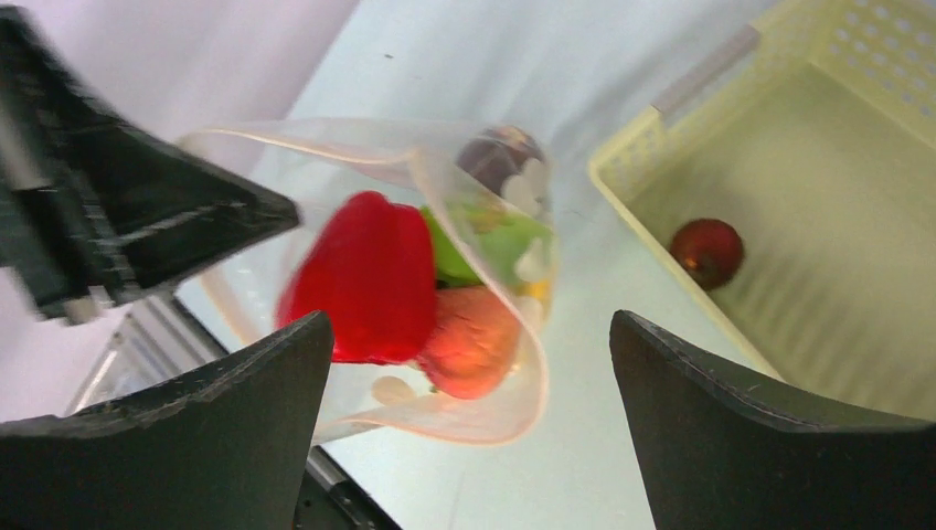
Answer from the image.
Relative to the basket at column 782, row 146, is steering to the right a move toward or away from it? Toward.
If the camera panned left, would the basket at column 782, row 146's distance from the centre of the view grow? Yes.
